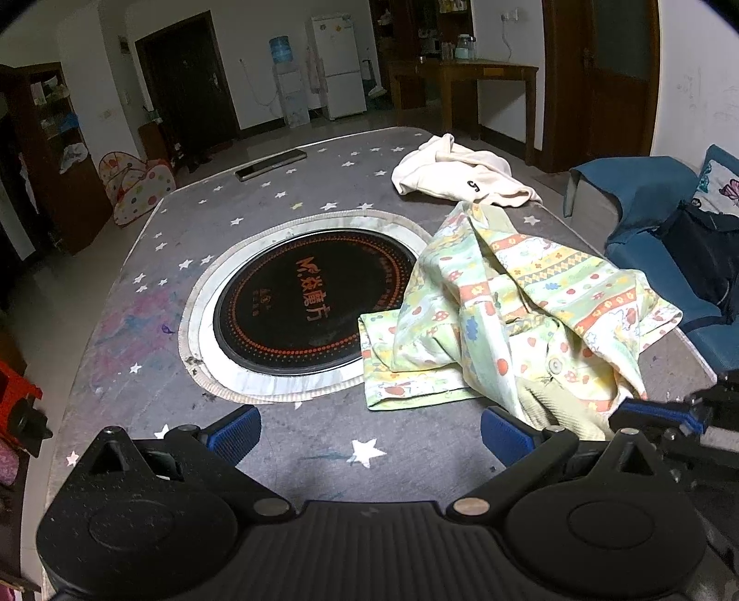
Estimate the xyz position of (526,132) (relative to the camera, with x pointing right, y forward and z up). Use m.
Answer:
(1.127, 2.035, 1.402)

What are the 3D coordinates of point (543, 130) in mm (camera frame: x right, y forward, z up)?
(1191, 1884, 1354)

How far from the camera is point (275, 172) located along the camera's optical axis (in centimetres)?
66.6

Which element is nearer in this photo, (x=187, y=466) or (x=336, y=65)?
(x=187, y=466)

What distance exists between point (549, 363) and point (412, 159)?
42.3 centimetres

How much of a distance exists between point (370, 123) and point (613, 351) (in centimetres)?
395.7

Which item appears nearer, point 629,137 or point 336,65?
point 629,137

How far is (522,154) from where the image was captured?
7.251 feet

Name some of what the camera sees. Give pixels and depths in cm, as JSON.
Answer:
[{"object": "dark flat bar", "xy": [270, 164], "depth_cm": 69.5}, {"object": "grey star-print table", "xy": [139, 324], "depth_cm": 37.4}, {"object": "cream garment", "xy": [462, 174], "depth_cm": 44.8}, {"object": "round black hotplate", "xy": [310, 301], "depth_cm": 35.8}, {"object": "blue sofa", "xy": [645, 256], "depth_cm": 79.9}]

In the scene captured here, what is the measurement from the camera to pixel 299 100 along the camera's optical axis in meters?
3.72

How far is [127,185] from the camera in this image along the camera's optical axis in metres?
2.67

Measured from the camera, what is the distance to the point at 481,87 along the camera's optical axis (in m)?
2.25

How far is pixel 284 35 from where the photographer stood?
311.0 cm

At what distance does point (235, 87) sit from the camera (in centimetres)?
343.5

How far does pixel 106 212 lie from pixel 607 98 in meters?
4.62

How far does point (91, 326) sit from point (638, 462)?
228.2cm

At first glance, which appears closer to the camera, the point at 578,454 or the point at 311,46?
the point at 578,454

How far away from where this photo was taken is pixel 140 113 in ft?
9.35
